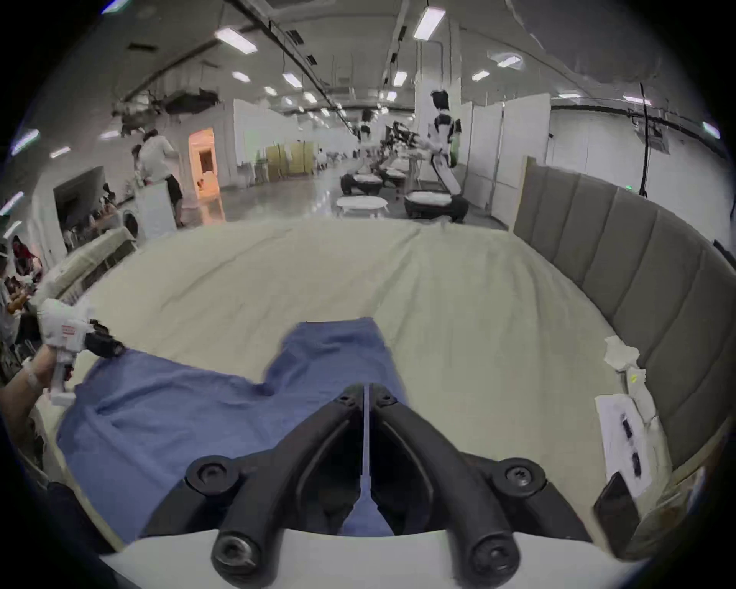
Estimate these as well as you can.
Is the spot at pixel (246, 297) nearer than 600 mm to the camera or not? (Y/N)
Y.
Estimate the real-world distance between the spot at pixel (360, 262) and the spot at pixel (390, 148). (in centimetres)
456.4 cm.
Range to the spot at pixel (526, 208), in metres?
0.726 m.
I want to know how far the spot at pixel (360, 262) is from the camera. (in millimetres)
548 mm.
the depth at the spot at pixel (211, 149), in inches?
188.5 in.
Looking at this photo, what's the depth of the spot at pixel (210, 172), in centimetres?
524.6 cm.
